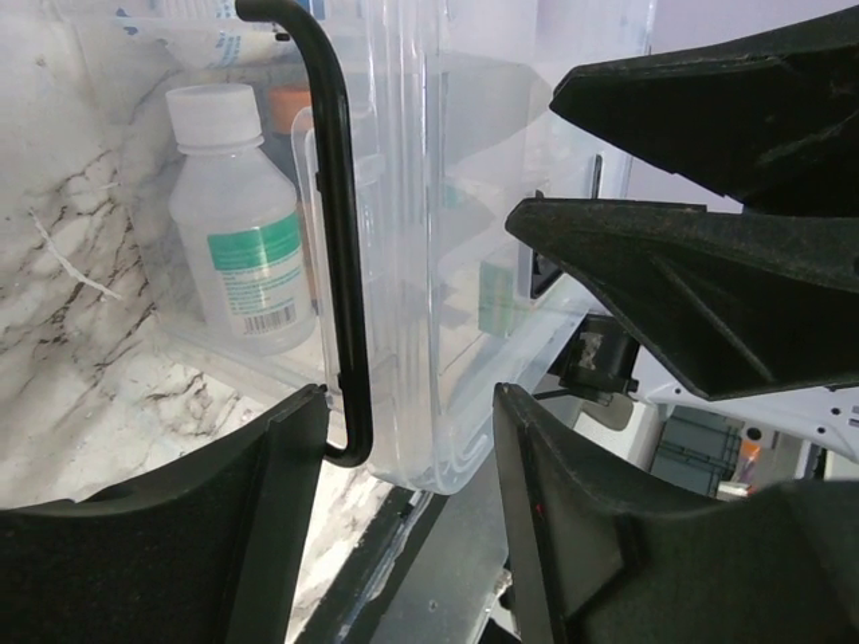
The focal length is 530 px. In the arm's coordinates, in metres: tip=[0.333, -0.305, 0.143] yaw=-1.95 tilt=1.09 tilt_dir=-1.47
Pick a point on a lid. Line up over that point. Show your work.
Lid: pixel (210, 114)
Spot straight below the gripper: (409, 394)
Gap right in the image ≈ 0.020 m (measured parallel to the ground, though from here the point appears left of the landing spot)
Gap up in the image ≈ 0.071 m
Image right, in the arm's axes = (cos(yaw), sin(yaw)) = (cos(-1.95), sin(-1.95)) = (-0.370, -0.929)
Image up, in the arm's axes = (-sin(yaw), cos(yaw)) = (0.929, -0.370)
Move = gap right × image right + gap up × image up = 0.020 × (-0.370, -0.929) + 0.071 × (0.929, -0.370) = (0.059, -0.045) m
New position = tip + move = (0.333, -0.305) + (0.059, -0.045) = (0.392, -0.350) m
Distance to move = √(0.059² + (-0.045)²) = 0.074 m
Lined up before the move (within 0.02 m)? 0.074 ≥ 0.02, so no
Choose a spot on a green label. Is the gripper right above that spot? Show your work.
Green label: pixel (261, 247)
Spot straight below the gripper: (409, 394)
Gap right in the image ≈ 0.023 m (measured parallel to the ground, though from here the point appears left of the landing spot)
Gap up in the image ≈ 0.025 m
Image right, in the arm's axes = (cos(yaw), sin(yaw)) = (cos(-1.95), sin(-1.95)) = (-0.370, -0.929)
Image up, in the arm's axes = (-sin(yaw), cos(yaw)) = (0.929, -0.370)
Move = gap right × image right + gap up × image up = 0.023 × (-0.370, -0.929) + 0.025 × (0.929, -0.370) = (0.015, -0.031) m
New position = tip + move = (0.333, -0.305) + (0.015, -0.031) = (0.348, -0.336) m
Distance to move = √(0.015² + (-0.031)²) = 0.034 m
Lined up (within 0.02 m)? 0.034 ≥ 0.02, so no
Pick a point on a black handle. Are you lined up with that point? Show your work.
Black handle: pixel (336, 180)
Spot straight below the gripper: (409, 394)
Gap right in the image ≈ -0.022 m
Gap up in the image ≈ 0.063 m
Image right, in the arm's axes = (cos(yaw), sin(yaw)) = (cos(-1.95), sin(-1.95)) = (-0.370, -0.929)
Image up, in the arm's axes = (-sin(yaw), cos(yaw)) = (0.929, -0.370)
Move = gap right × image right + gap up × image up = -0.022 × (-0.370, -0.929) + 0.063 × (0.929, -0.370) = (0.067, -0.003) m
New position = tip + move = (0.333, -0.305) + (0.067, -0.003) = (0.400, -0.308) m
Distance to move = √(0.067² + (-0.003)²) = 0.067 m
Lined up (within 0.02 m)? 0.067 ≥ 0.02, so no
